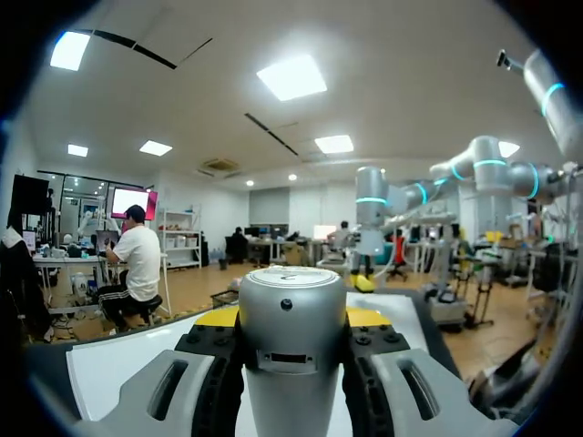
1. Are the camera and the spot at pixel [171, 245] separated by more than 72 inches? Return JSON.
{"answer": true}
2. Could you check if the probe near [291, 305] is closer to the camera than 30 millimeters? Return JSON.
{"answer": false}
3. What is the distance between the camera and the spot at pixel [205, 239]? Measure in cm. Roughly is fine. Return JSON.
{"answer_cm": 508}
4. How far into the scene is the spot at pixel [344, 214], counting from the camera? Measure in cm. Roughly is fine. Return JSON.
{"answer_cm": 506}
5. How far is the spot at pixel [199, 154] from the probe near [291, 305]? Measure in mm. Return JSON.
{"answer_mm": 4256}
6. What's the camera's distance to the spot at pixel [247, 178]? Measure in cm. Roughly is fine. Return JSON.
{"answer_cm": 520}
